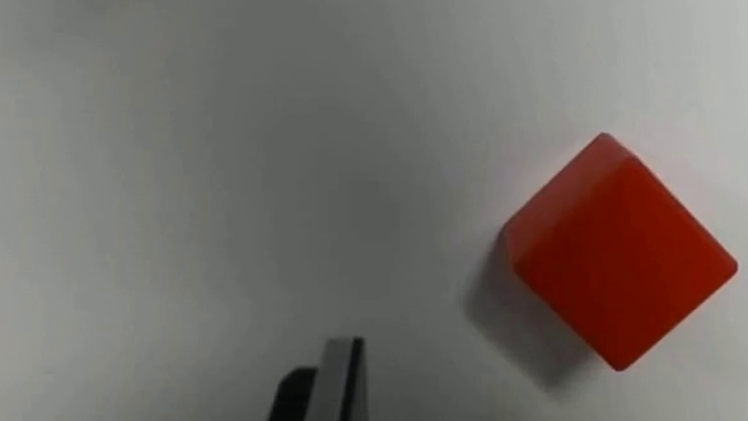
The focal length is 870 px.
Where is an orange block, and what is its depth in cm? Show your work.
Position in the image: (618, 257)
Edge pixels: (555, 310), (674, 197)
Size in the image = √((674 − 555)² + (310 − 197)²) = 164 px
Real size ≈ 4.9 cm
Depth = focal length × real size / size in the image = 870 × 4.9 / 164 = 26.0 cm
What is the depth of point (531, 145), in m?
0.300
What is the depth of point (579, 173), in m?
0.280
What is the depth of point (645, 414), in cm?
32.6
